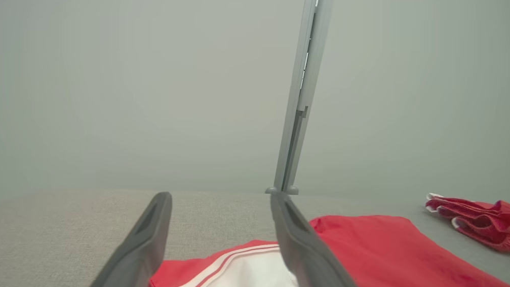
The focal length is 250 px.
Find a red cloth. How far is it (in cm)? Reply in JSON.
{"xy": [503, 232], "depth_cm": 33.7}
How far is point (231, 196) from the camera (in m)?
0.478
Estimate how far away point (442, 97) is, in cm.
74.1
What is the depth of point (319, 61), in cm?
68.0
